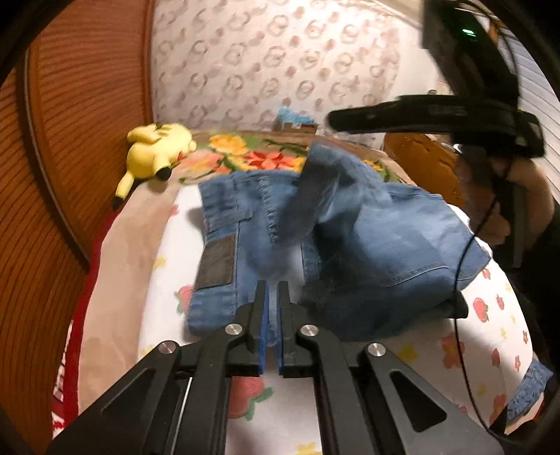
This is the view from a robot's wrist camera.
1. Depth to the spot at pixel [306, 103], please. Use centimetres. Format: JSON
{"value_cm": 169.9}
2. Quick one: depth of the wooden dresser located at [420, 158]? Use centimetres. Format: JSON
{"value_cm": 148.2}
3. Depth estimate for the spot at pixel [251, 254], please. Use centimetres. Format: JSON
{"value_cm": 20.5}
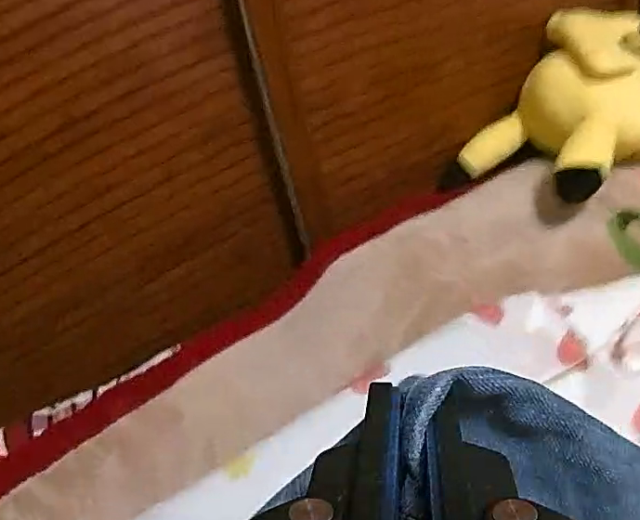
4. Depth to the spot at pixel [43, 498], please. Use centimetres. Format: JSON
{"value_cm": 53.7}
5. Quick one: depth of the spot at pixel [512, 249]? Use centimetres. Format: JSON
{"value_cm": 65.1}
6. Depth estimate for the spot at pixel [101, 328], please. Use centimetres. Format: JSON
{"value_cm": 61.4}
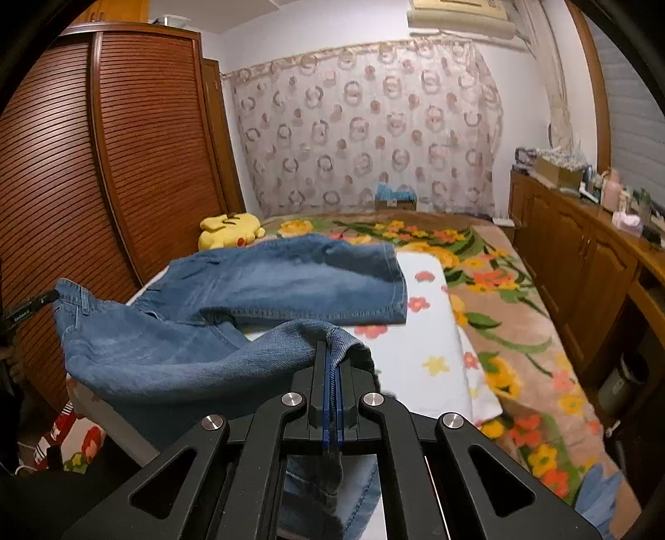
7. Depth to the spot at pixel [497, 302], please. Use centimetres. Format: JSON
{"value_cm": 69.7}
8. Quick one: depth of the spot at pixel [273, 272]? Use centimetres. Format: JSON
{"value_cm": 45.5}
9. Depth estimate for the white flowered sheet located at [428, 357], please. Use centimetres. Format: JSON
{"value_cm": 27.3}
